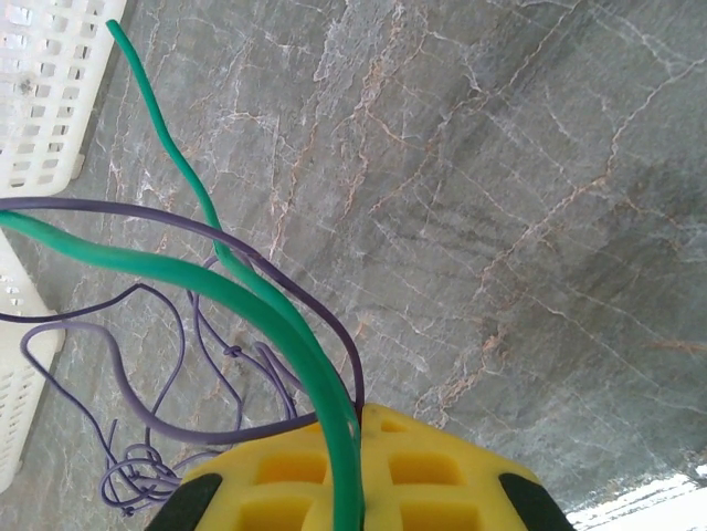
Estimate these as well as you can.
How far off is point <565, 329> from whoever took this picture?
The camera is 0.114 metres from point <565, 329>.
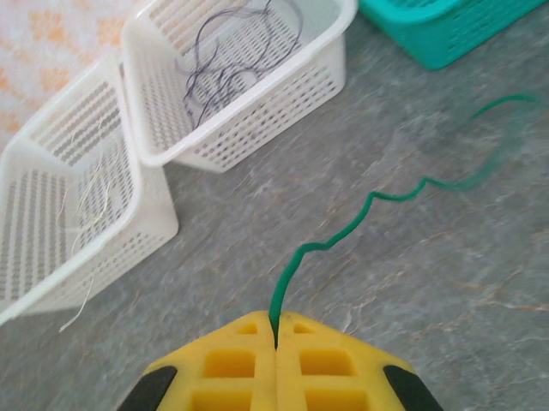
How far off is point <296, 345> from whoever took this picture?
The camera is 0.072 metres from point <296, 345>.
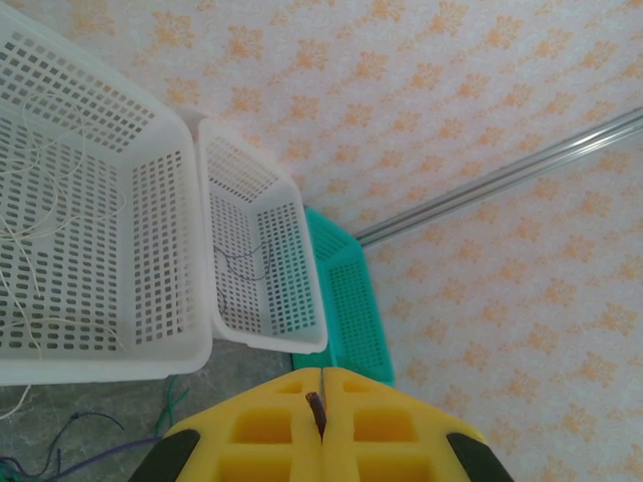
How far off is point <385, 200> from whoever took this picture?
The camera is 0.899 metres from point <385, 200>.
